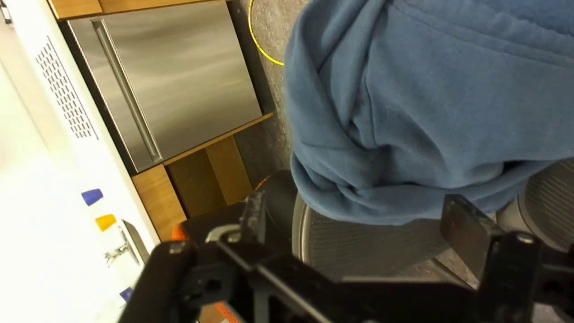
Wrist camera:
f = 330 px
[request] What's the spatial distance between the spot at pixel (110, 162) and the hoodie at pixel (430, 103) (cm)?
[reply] Best guess: 132.5 cm.
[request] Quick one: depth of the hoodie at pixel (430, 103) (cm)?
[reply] The depth is 23.6 cm.
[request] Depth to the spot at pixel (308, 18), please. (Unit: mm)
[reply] Maybe 266 mm.
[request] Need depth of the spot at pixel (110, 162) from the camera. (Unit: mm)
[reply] The depth is 1292 mm.
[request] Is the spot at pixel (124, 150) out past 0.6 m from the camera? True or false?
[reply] true
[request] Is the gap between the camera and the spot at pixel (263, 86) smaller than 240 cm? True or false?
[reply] true
